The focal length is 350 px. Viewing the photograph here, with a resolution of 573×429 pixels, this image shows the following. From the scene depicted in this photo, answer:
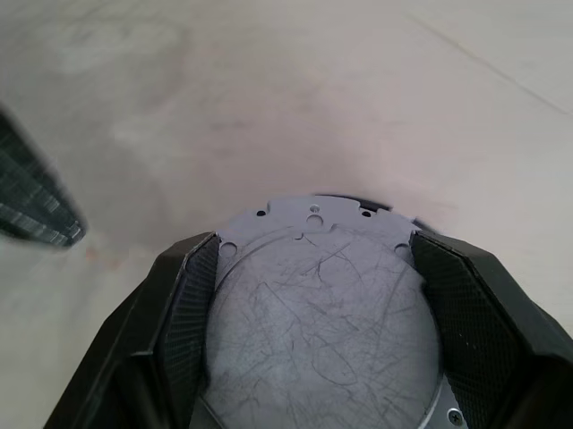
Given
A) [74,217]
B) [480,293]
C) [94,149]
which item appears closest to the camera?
[480,293]

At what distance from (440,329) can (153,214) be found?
0.11 m

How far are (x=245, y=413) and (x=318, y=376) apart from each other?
0.02 m

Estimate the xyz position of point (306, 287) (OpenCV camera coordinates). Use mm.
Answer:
(6, 18, 88)

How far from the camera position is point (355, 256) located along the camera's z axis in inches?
3.70

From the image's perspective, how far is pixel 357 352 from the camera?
78mm

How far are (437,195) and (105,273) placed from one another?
0.435ft

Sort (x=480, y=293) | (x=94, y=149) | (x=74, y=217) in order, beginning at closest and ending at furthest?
(x=480, y=293) < (x=74, y=217) < (x=94, y=149)

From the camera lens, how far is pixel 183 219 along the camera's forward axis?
5.39 inches

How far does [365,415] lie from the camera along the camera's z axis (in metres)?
0.07

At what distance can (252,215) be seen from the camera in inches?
4.33

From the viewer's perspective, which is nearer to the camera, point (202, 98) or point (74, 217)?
point (74, 217)

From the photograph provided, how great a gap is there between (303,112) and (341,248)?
0.306 ft

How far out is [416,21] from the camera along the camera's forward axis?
0.693 ft

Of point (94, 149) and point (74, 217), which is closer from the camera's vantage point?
point (74, 217)

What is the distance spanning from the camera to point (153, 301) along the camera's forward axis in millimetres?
65

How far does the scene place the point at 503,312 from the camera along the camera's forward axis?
0.06 meters

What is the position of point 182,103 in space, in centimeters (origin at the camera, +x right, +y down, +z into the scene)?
(-4.9, -5.4, 17.0)

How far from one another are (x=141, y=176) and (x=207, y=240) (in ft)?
0.23

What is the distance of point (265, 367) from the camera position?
0.08 meters

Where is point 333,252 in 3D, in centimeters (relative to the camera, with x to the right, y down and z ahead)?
(1.4, 1.0, 9.5)

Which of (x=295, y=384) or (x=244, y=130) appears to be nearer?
(x=295, y=384)

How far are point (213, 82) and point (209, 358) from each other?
0.14 metres
